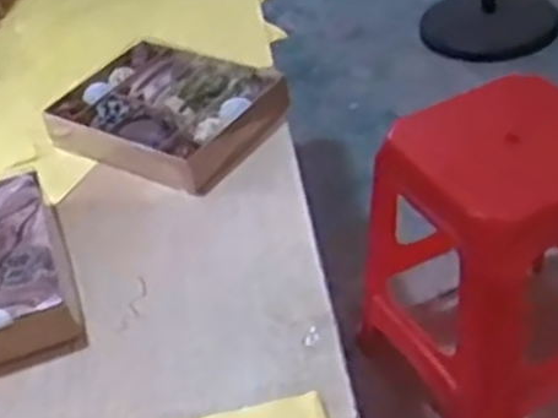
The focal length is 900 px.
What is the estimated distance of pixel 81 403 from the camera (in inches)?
26.63

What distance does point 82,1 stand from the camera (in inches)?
47.21

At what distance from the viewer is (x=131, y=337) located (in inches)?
28.25

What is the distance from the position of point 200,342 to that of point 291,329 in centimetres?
7.3

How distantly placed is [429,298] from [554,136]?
496 millimetres

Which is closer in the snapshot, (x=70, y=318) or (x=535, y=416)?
(x=70, y=318)

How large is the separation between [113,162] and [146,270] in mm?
164

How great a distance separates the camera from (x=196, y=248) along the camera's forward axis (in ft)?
2.578

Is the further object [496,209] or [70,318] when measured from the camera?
[496,209]

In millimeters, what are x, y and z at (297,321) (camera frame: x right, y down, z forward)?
(14, 88, 701)

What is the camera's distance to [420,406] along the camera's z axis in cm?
147.6

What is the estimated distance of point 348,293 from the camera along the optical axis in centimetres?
177.9

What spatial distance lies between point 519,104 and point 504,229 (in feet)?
0.606

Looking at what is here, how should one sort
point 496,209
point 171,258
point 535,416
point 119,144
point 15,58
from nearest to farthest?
point 171,258 → point 119,144 → point 15,58 → point 496,209 → point 535,416

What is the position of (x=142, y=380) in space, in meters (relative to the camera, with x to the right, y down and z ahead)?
(-0.105, 0.132, 0.690)

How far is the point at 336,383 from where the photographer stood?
2.146ft

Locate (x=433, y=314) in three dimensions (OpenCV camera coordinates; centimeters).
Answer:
(27.1, 18.5, 157.5)

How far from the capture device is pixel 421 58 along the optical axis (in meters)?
2.181

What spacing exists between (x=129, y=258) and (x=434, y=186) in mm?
548

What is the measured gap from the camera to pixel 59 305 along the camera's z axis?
70.1cm

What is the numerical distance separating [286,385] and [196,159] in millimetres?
267

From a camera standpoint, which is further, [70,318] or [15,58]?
[15,58]

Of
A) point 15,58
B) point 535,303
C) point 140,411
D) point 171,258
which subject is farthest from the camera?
point 535,303
